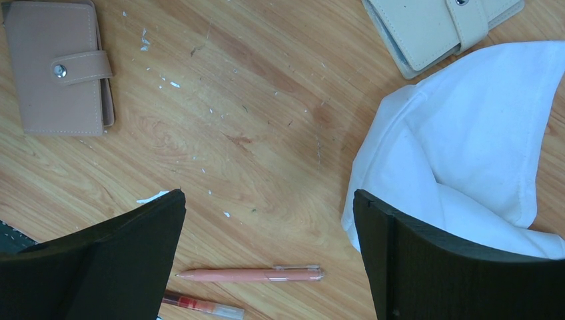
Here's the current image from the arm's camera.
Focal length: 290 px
gripper approach offset of the wallet located at 61,71	11.7 cm.
the wallet located at 61,71 horizontal side vs hand	Left.
